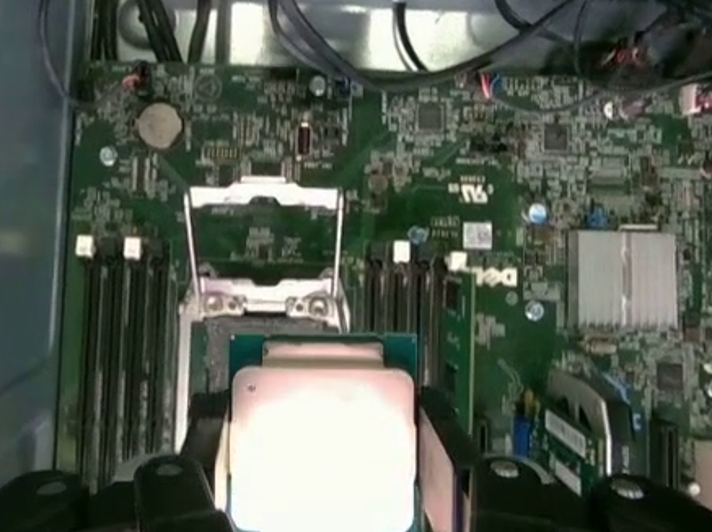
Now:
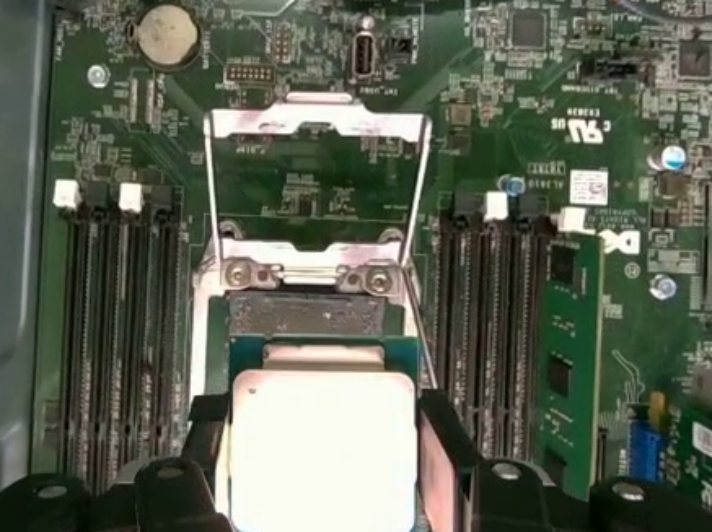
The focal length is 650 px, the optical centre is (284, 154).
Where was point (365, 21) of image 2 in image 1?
[306, 114]
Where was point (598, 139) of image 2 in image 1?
[484, 199]
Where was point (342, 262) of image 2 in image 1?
[291, 294]
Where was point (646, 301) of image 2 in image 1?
[522, 322]
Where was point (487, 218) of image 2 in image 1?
[396, 261]
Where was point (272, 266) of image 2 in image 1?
[238, 297]
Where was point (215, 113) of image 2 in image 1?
[192, 190]
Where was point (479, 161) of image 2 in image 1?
[394, 217]
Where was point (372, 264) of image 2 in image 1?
[313, 295]
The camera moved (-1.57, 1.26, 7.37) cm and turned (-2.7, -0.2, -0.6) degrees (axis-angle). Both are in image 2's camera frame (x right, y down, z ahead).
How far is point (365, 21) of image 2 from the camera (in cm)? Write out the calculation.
Same point in image 1: (306, 114)
Lens distortion: small
Corrected for the turn = (306, 114) rotated by (2.7, 0.2, 0.6) degrees = (309, 83)
Parallax in y = 83 − 21 = 62 px
Pixels from centre = 83 − 154 = -71 px
Depth = (focal length × move down − pixels from centre × move ahead) / parallax = (650 × 1.26 − (-71) × 7.37) / 62 = (819 − (-523.27)) / 62 = 1342.27 / 62 = 21.6 cm
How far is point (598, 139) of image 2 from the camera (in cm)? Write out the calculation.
Same point in image 1: (484, 199)
Lens distortion: small
Corrected for the turn = (484, 199) rotated by (2.7, 0.2, 0.6) degrees = (486, 170)
Parallax in x = 486 − 598 = -112 px
Pixels from centre = 486 − 284 = 202 px
Depth = (focal length × move right − pixels from centre × move ahead) / parallax = (650 × (-1.57) − 202 × 7.37) / (-112) = (-1020.5 − 1488.74) / (-112) = -2509.24 / (-112) = 22.4 cm
